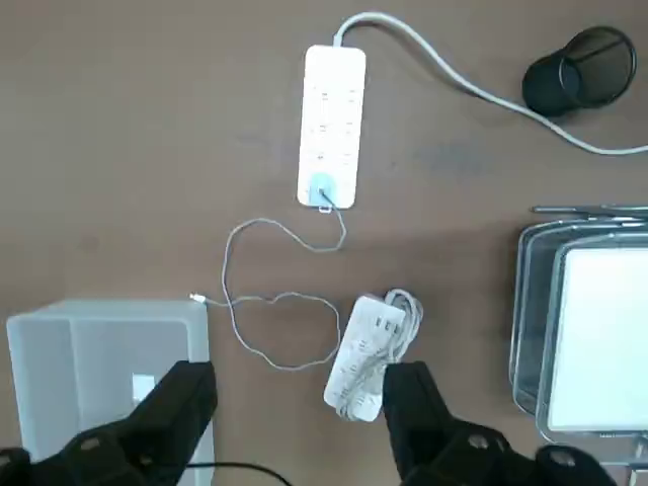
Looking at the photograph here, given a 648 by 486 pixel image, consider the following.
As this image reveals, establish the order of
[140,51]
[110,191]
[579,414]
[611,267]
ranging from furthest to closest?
[110,191]
[140,51]
[579,414]
[611,267]

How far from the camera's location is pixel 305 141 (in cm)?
53.8

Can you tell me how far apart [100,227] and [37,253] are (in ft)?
0.36

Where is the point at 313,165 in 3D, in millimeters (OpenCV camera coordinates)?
(-19, -113, 543)

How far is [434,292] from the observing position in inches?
23.63

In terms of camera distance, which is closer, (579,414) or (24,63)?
(579,414)

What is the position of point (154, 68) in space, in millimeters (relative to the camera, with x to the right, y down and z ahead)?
(-240, -249, 541)

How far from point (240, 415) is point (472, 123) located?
57.8cm

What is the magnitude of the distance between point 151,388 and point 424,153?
56.4 cm

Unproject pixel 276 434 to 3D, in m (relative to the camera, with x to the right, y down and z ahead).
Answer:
(-0.083, 0.312, 0.647)

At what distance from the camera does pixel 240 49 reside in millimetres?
536

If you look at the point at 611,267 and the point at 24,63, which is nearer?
the point at 611,267

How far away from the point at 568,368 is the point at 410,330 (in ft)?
0.64

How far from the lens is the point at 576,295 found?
427 mm

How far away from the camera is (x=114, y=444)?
8.8 centimetres

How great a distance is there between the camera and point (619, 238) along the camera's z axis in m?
0.42

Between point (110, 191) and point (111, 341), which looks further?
point (111, 341)

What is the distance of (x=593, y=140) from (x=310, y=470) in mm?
680

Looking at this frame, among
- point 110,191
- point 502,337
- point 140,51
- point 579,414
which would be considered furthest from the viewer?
point 502,337

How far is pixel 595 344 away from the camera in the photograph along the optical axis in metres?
0.44

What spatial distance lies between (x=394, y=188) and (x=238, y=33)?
11.98 inches

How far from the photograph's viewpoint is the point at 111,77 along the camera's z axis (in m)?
0.54

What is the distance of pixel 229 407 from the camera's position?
0.64 m
